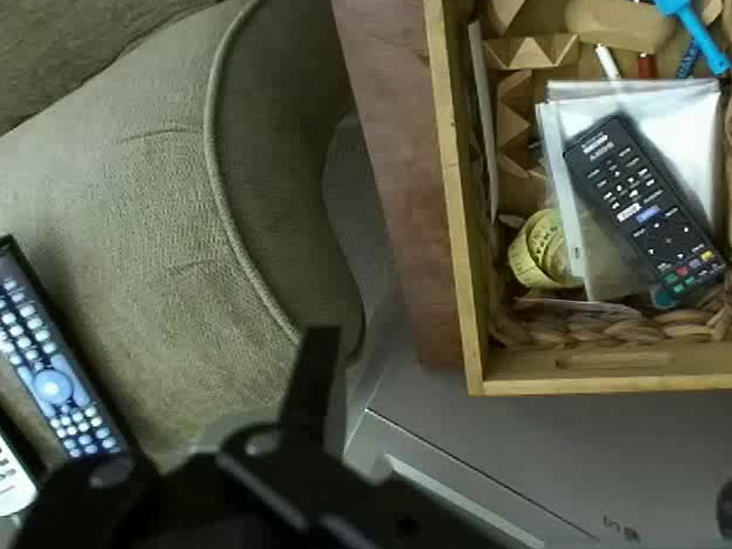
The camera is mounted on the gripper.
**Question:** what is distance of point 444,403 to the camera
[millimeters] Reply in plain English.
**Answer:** Point 444,403 has a depth from the camera of 684 mm.

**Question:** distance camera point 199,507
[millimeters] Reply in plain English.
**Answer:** The distance between the lens and point 199,507 is 114 mm.

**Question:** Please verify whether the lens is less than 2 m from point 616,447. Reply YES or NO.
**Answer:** YES.

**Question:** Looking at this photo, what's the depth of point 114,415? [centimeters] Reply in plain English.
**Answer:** The distance from the camera to point 114,415 is 62.0 cm.

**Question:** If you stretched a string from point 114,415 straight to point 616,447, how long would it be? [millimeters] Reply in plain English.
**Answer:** The straight-line distance between point 114,415 and point 616,447 is 415 mm.

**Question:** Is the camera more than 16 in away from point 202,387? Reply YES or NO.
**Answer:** YES.

